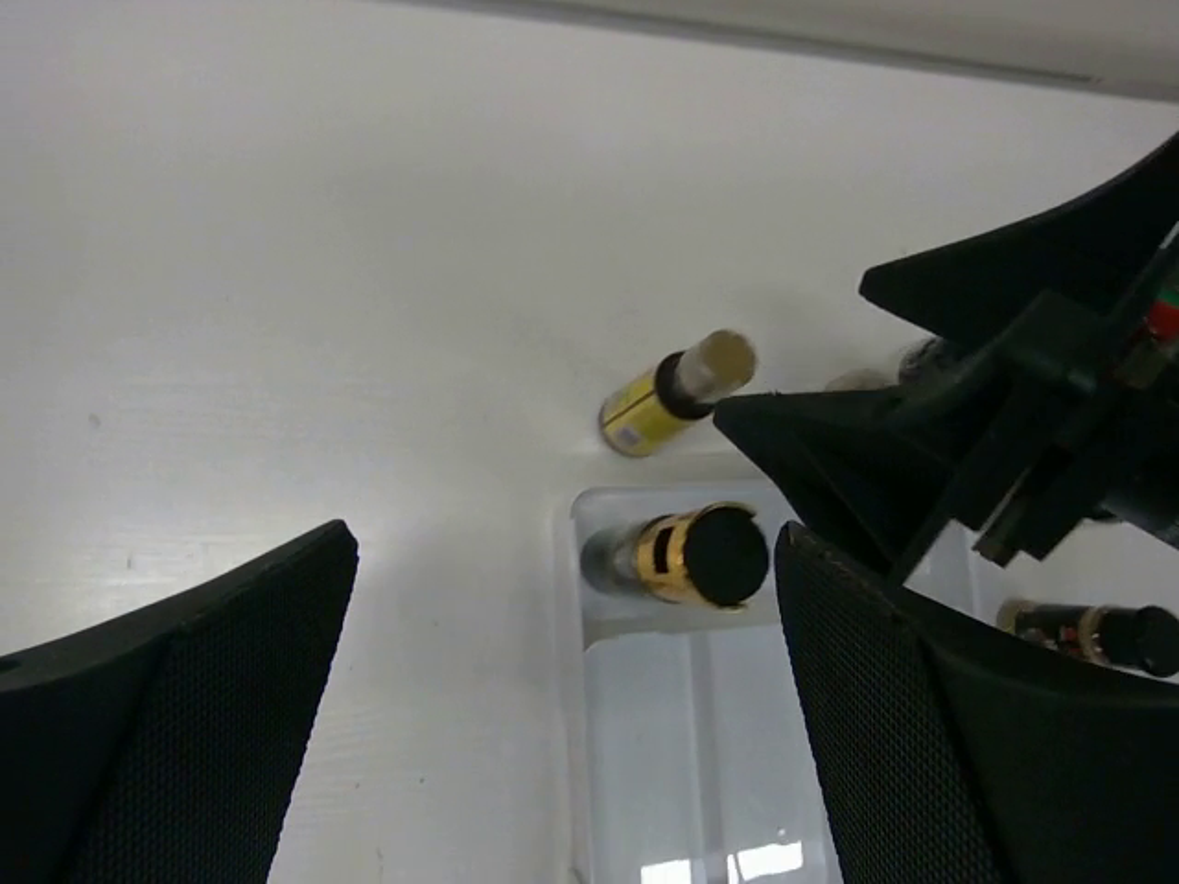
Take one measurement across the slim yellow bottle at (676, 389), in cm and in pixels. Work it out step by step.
Physical size ≈ 3.5 cm
Opposite edges: (658, 362), (697, 420)
Size in pixels = √((697 - 658)² + (420 - 362)²) = 70 px
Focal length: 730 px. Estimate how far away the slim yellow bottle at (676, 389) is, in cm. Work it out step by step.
Depth = focal length · physical size / size in pixels = 730 · 3.5 / 70 = 36.5 cm
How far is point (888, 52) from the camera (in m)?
0.575
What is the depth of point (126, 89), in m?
0.425
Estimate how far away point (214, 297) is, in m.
0.417
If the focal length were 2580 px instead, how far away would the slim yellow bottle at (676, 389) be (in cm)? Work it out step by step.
Depth = focal length · physical size / size in pixels = 2580 · 3.5 / 70 = 129.0 cm
